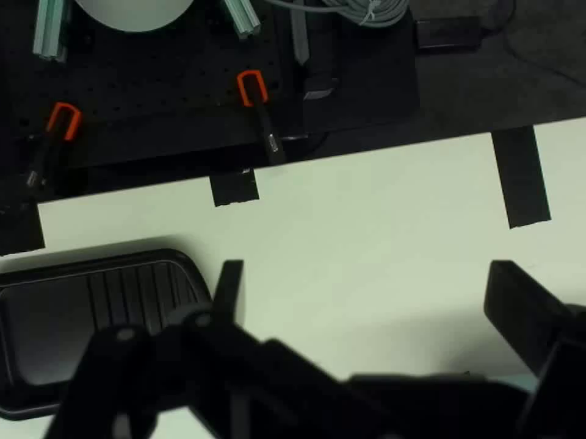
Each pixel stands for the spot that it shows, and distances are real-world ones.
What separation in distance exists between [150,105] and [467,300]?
0.43 m

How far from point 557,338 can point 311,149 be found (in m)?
0.44

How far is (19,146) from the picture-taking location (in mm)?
491

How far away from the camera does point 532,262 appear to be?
0.54 m

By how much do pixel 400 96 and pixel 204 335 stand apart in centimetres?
47.8

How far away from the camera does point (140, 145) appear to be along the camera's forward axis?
503 millimetres

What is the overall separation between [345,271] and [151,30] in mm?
336

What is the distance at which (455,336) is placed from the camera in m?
0.53

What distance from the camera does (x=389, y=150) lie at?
20.34 inches

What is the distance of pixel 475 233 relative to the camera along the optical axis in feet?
1.73

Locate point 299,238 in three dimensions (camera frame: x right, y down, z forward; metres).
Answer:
(0.007, 0.022, 0.508)

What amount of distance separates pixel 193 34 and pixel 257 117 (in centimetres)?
11.9

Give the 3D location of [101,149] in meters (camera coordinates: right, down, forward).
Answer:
(-0.217, -0.079, 0.500)

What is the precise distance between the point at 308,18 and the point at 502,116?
904 millimetres

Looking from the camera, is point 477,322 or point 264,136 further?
point 477,322

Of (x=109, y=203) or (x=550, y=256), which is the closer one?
(x=109, y=203)

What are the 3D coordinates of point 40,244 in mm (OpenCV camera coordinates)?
(-277, 28, 481)

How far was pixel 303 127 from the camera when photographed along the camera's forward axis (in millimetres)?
520

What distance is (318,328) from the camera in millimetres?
512

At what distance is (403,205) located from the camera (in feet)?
1.70
